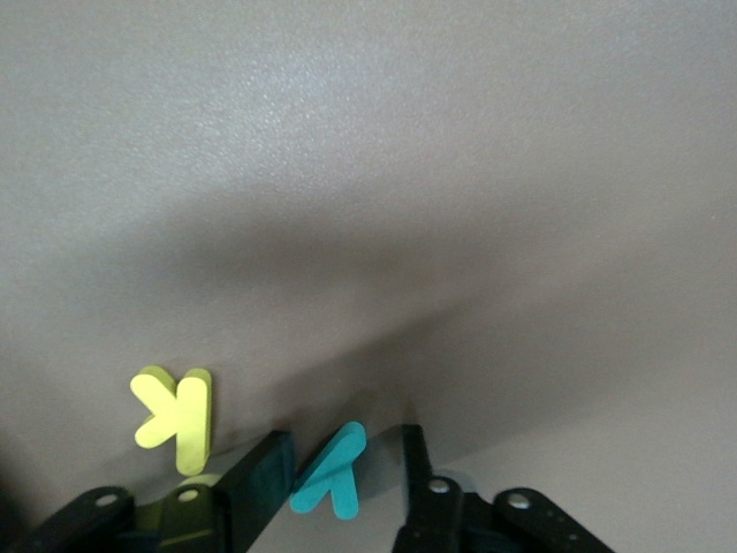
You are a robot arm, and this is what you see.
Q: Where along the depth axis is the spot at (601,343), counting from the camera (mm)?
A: 160
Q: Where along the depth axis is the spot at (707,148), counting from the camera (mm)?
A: 151
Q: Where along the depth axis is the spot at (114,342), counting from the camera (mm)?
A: 137
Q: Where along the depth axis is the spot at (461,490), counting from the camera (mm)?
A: 116
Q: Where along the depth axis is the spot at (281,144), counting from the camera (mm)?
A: 132
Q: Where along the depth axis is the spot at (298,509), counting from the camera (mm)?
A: 149
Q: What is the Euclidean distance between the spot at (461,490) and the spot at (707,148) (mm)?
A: 140
